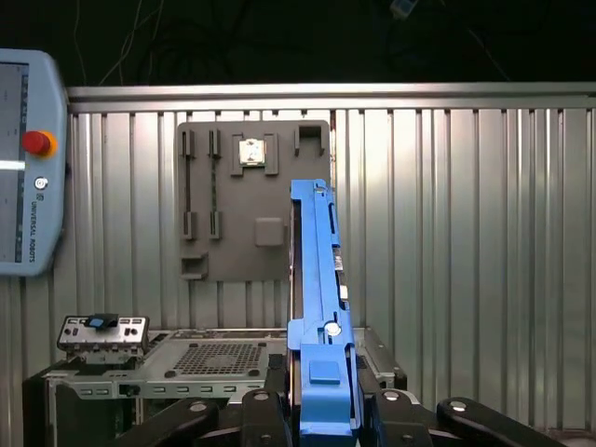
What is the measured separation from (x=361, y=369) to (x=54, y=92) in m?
0.53

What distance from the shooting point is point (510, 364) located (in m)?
0.52

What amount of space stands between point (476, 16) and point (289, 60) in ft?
2.34

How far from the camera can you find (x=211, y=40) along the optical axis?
1.35 meters

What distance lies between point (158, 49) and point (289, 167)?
1145 mm

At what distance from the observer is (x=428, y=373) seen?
0.52 meters

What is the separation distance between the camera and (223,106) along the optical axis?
1.678 ft

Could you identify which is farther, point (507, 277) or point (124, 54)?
point (124, 54)

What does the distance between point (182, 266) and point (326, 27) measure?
120.8 cm

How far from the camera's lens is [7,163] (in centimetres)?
48.0

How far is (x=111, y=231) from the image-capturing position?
1.690 feet

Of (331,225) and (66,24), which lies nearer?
(331,225)

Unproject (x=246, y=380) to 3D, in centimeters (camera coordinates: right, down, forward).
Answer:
(-4.8, 14.2, 34.2)

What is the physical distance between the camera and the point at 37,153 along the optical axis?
1.517 feet

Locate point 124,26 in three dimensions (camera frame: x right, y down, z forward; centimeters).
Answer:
(-64.7, -75.2, 135.5)

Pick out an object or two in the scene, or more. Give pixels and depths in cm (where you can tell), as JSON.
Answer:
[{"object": "ribbed metal table", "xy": [467, 232], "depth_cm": 51.6}, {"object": "flat silver-grey hard drive", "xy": [297, 265]}]

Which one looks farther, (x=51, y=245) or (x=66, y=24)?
(x=66, y=24)

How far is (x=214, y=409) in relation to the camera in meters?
0.10
